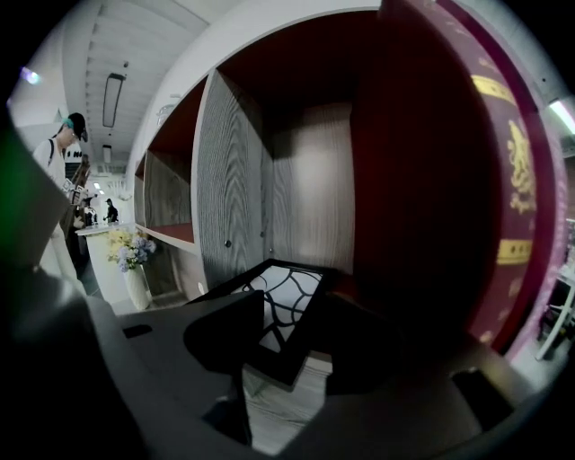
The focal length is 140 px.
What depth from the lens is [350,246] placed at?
0.18 metres

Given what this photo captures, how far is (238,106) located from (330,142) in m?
0.13

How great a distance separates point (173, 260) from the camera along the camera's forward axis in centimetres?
47.5

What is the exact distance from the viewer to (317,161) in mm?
184

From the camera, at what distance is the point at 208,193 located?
11.9cm

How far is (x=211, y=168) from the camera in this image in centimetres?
11.8

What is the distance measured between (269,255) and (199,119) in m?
0.21

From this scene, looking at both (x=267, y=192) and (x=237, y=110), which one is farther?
(x=267, y=192)

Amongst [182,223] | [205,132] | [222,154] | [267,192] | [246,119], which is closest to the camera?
[205,132]

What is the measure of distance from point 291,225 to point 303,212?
0.096 ft

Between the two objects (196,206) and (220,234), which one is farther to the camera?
(220,234)

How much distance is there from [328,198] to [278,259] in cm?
13.2

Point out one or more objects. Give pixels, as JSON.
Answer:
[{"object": "dark red book", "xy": [508, 190]}, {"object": "person", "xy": [62, 154]}]

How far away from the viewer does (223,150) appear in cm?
12.7

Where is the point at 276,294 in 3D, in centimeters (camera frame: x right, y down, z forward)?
(-1.4, 6.4, 12.1)

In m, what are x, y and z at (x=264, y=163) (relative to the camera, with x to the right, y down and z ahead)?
(-0.042, -0.099, 0.196)

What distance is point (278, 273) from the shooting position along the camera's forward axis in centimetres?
15.0

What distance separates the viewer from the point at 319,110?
16.9cm
